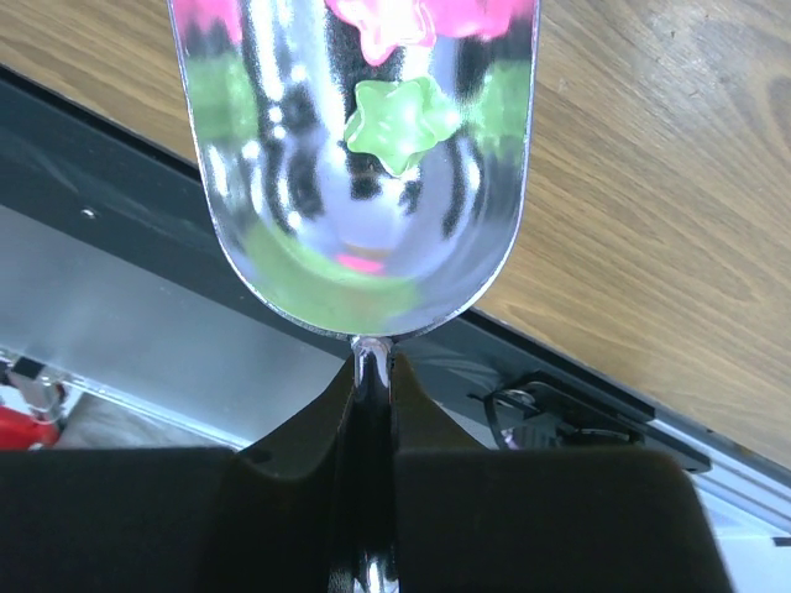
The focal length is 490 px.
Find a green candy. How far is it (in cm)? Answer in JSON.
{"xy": [404, 117], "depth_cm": 9.0}
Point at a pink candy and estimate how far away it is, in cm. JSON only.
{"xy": [388, 24], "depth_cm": 8.5}
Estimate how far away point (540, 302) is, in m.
0.294
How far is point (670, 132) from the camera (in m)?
0.188
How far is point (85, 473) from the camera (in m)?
0.034
